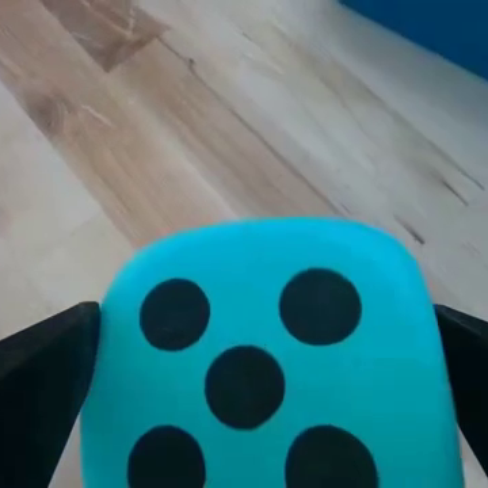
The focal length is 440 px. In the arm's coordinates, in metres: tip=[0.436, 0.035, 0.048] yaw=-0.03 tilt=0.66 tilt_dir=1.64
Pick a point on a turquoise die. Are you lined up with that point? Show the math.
Turquoise die: pixel (270, 354)
Where the gripper would land if lowered vertically: (263, 320)
Offset right in the picture ~ 0.001 m
Offset up in the picture ~ -0.009 m
Picture right, in the arm's axes = (cos(yaw), sin(yaw)) = (cos(-0.03), sin(-0.03)) = (1.000, -0.030)
Picture up, in the arm's axes = (-sin(yaw), cos(yaw)) = (0.030, 1.000)
Move = offset right * picture right + offset up * picture up = 0.001 * (1.000, -0.030) + (-0.009) * (0.030, 1.000) = (0.001, -0.009) m
Goal = tip + move = (0.436, 0.035) + (0.001, -0.009) = (0.437, 0.026) m
Distance to move = sqrt(0.001**2 + (-0.009)**2) = 0.009 m
Lined up (within 0.02 m)? 0.009 < 0.02, so yes
